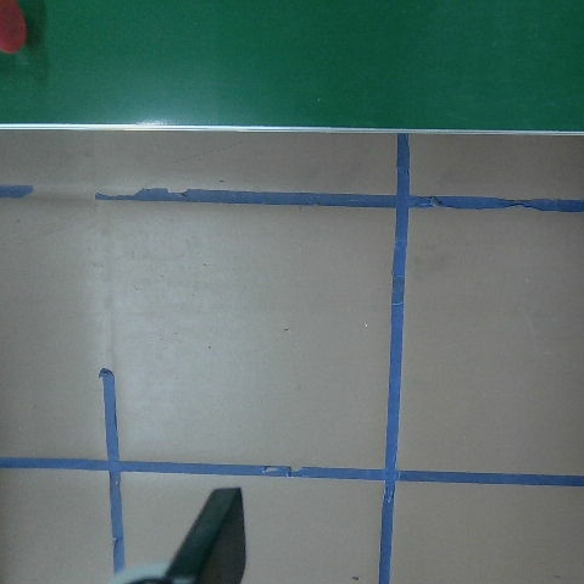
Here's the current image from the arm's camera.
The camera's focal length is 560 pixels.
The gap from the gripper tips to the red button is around 39.2 cm.
